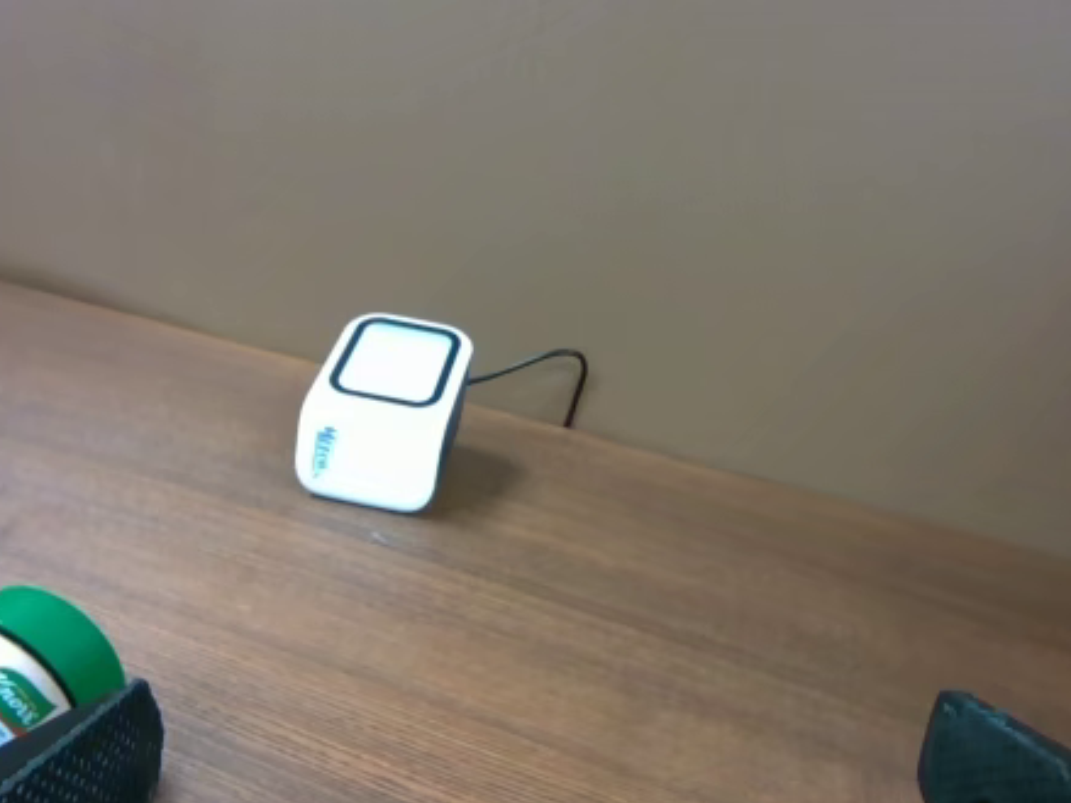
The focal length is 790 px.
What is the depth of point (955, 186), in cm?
51.7
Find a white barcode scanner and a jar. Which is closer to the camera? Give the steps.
White barcode scanner: at (384, 401), depth ≈ 48.9 cm
Jar: at (20, 660), depth ≈ 25.9 cm
Comparison: 25.9 < 48.9
Closer to the camera: jar
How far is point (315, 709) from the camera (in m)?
0.342
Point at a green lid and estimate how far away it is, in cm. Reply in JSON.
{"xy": [20, 611], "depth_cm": 27.3}
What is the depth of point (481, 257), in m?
0.626
